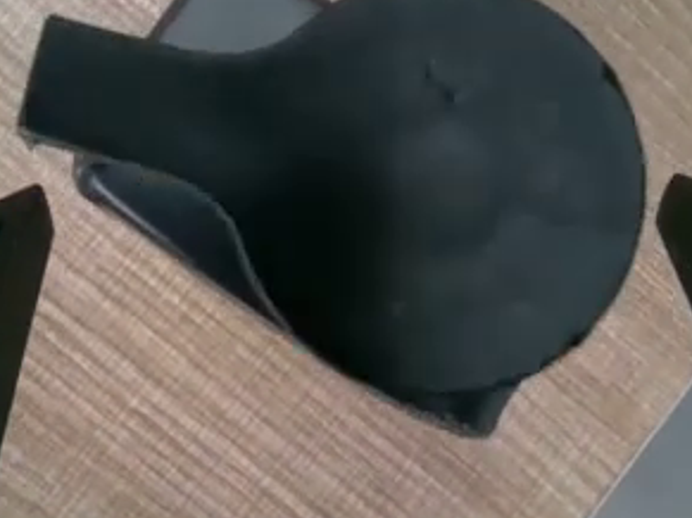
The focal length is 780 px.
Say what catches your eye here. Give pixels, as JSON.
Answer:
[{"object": "short stub", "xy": [436, 155]}]

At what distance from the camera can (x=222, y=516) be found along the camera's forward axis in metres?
0.195

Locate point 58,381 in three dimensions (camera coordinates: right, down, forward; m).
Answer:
(-0.071, 0.030, 0.186)

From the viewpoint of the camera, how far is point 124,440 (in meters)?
0.190

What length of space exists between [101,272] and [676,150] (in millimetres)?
155

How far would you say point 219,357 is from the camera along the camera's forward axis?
194 mm

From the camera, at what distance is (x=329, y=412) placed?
20.0 cm

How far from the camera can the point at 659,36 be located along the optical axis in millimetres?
215

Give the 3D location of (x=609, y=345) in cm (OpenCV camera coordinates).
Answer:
(7.1, 2.3, 21.5)

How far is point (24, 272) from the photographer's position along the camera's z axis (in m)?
0.110

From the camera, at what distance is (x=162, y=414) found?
7.54 inches

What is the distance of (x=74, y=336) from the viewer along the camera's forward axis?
0.187 m
